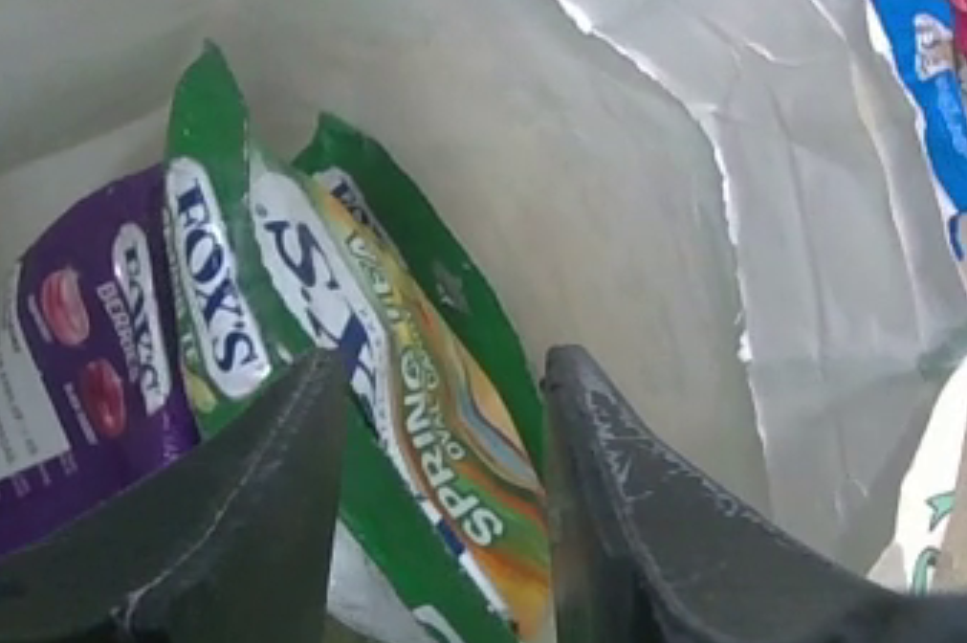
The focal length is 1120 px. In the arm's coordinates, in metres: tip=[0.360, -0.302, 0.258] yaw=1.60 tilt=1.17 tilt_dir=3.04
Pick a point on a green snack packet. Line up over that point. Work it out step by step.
Green snack packet: at (282, 274)
Going straight down, the gripper lands at: (364, 417)
Gap right in the picture: about -0.015 m
Gap up in the picture: about 0.025 m
Picture right, in the arm's axes = (cos(yaw), sin(yaw)) = (cos(1.60), sin(1.60)) = (-0.029, 1.000)
Picture up, in the arm's axes = (-sin(yaw), cos(yaw)) = (-1.000, -0.029)
Move = gap right * picture right + gap up * picture up = -0.015 * (-0.029, 1.000) + 0.025 * (-1.000, -0.029) = (-0.025, -0.016) m
Goal = tip + move = (0.360, -0.302) + (-0.025, -0.016) = (0.335, -0.318) m
Length of the move = sqrt((-0.025)^2 + (-0.016)^2) = 0.030 m
Lined up to begin with (within 0.02 m)? 0.030 >= 0.02, so no
